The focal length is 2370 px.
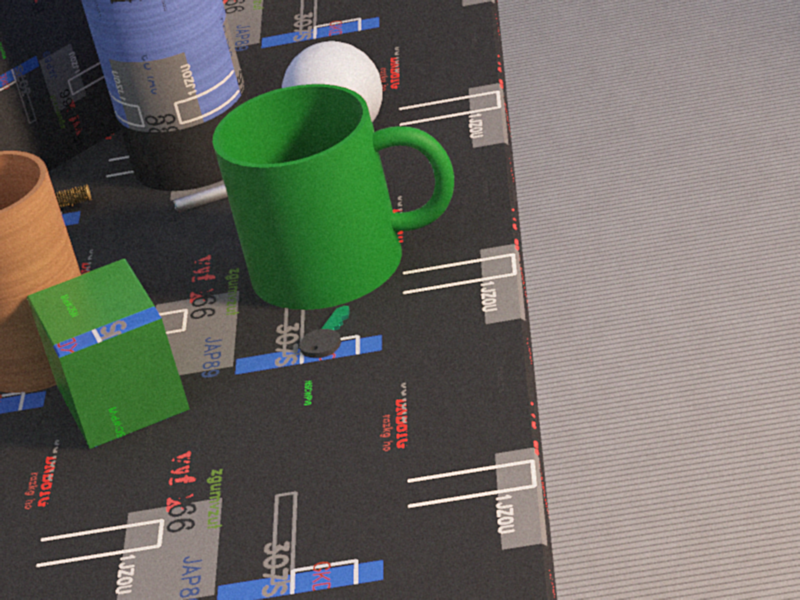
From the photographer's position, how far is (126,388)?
3.809ft

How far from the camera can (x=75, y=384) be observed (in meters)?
1.149

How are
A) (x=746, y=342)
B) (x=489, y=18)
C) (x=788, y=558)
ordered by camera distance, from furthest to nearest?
1. (x=746, y=342)
2. (x=788, y=558)
3. (x=489, y=18)

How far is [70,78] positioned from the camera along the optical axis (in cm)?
140.1

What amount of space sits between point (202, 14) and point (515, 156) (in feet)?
5.958

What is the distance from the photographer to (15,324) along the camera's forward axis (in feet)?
3.934

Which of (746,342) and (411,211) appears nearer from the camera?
(411,211)

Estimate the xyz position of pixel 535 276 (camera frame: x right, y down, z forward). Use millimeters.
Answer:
(164, -28, 2871)

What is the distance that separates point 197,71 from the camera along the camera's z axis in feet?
4.349

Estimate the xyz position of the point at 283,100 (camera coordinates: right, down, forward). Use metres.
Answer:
(-0.062, -0.106, 1.254)

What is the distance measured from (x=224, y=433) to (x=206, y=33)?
0.269 m

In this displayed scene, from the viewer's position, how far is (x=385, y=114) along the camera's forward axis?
54.74 inches

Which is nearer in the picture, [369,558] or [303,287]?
[369,558]

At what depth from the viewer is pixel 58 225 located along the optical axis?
3.935ft

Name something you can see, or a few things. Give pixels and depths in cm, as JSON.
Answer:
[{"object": "box", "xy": [108, 353], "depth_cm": 114.8}]

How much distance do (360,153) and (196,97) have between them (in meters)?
0.164

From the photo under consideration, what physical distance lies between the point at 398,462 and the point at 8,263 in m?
0.226

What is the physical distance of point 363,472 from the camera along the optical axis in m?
1.112
